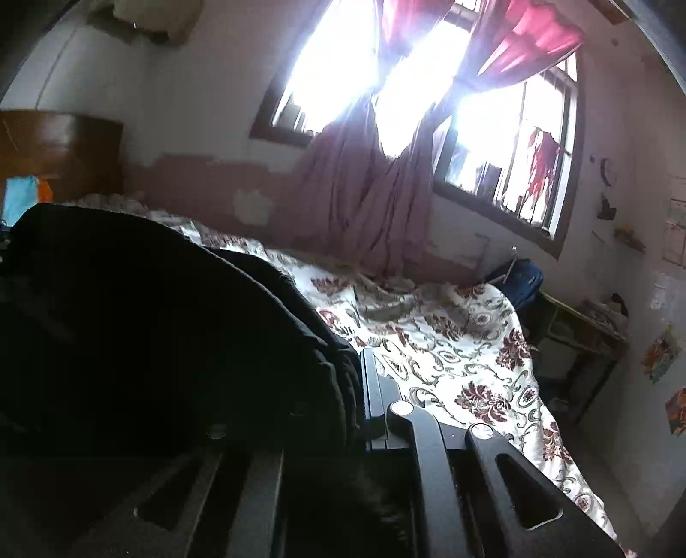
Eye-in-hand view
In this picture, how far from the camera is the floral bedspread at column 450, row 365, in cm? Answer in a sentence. The photo places the floral bedspread at column 450, row 365 at a depth of 70.5 cm.
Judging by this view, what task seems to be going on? Unclear; the gripper is near a bed
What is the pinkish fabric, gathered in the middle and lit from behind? Curtains
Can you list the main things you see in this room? Bed, curtains, window, blue bag, small table, wall pictures, black gripper parts
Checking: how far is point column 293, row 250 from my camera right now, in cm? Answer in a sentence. The estimated depth of point column 293, row 250 from the camera is 111.8 cm.
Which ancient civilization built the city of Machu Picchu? The Inca built Machu Picchu in the 15th century.
